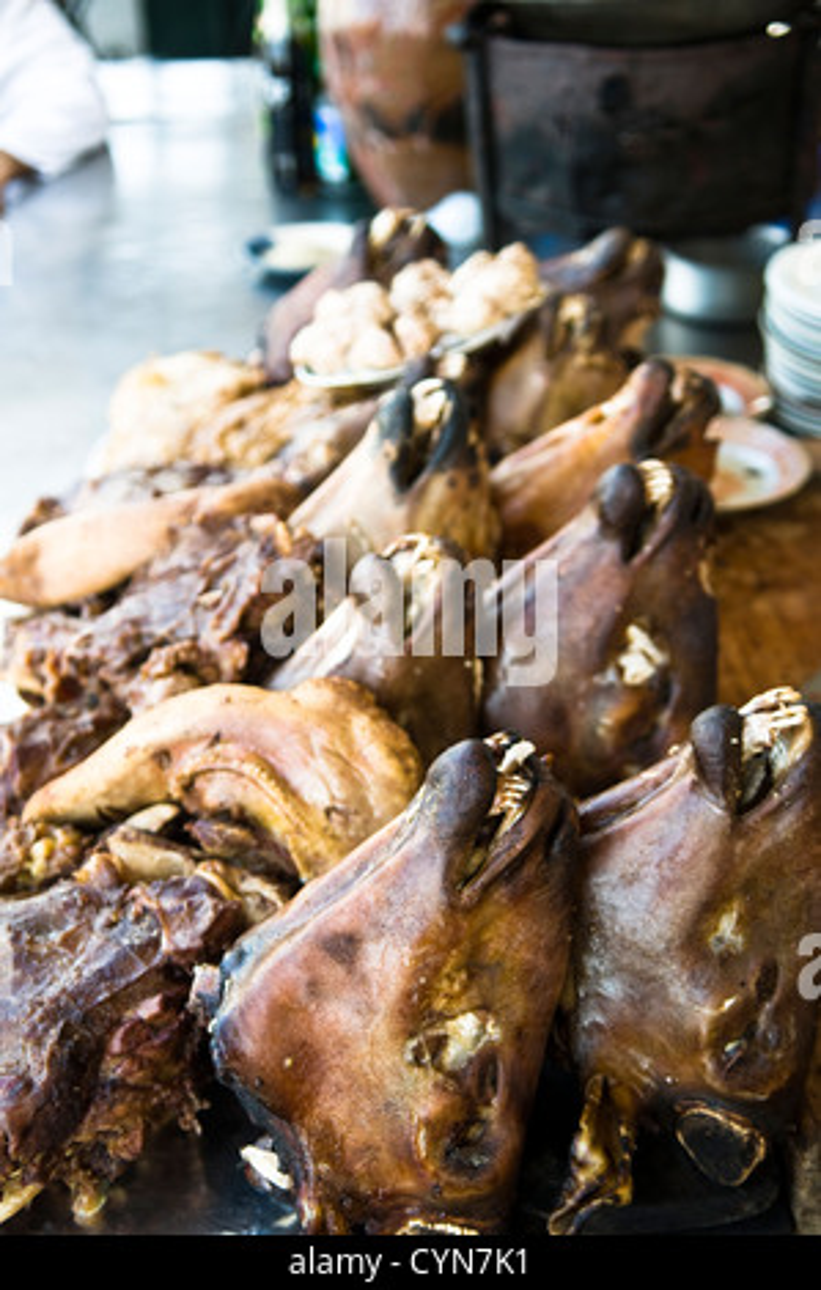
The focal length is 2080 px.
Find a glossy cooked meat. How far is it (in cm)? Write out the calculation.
Location: (410, 1005)
Edges: (317, 1230), (514, 742)
Size in pixels = sqrt((514 - 317)^2 + (1230 - 742)^2) = 526 px
True size ≈ 24.0 cm
Distance from the camera = focal length * true size / size in pixels = 2080 * 24.0 / 526 = 94.9 cm
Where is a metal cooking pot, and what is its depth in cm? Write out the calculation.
Location: (720, 275)
Edges: (663, 303), (786, 242)
Size in pixels = sqrt((786 - 663)^2 + (303 - 242)^2) = 137 px
True size ≈ 15.2 cm
Distance from the camera = focal length * true size / size in pixels = 2080 * 15.2 / 137 = 230.8 cm
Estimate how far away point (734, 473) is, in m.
1.801
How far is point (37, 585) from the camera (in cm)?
132.8
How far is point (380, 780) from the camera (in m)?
1.035
